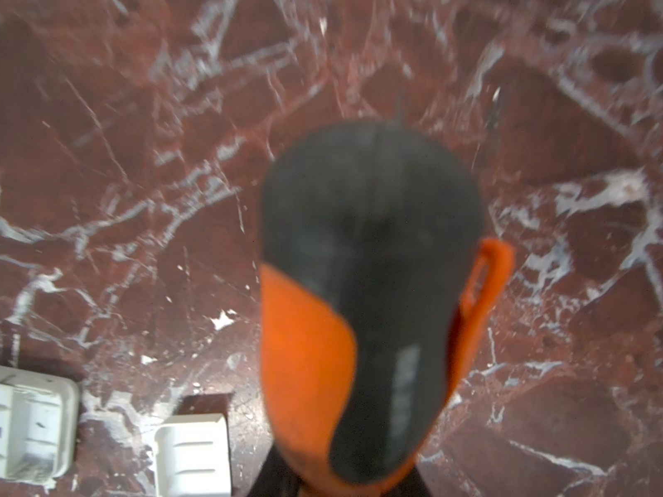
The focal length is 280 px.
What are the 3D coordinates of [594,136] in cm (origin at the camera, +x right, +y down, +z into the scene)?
(14.5, -5.7, 15.3)

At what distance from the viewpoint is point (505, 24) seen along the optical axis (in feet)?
0.50

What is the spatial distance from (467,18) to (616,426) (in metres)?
0.23

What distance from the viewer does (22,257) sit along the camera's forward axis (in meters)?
0.17

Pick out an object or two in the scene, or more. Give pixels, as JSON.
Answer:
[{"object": "screwdriver", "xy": [369, 301]}]

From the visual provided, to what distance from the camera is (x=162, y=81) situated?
160 mm

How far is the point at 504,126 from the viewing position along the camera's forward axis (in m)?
0.15

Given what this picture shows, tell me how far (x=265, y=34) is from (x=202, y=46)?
0.04m

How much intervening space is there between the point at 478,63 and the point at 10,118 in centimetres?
26.7

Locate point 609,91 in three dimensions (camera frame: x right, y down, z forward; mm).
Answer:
(152, -80, 151)

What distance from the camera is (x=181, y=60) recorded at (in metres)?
0.16

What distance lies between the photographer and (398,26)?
6.07 inches

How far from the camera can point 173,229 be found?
16.2 cm

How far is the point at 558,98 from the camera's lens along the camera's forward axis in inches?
6.00

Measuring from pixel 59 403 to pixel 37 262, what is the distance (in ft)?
0.25
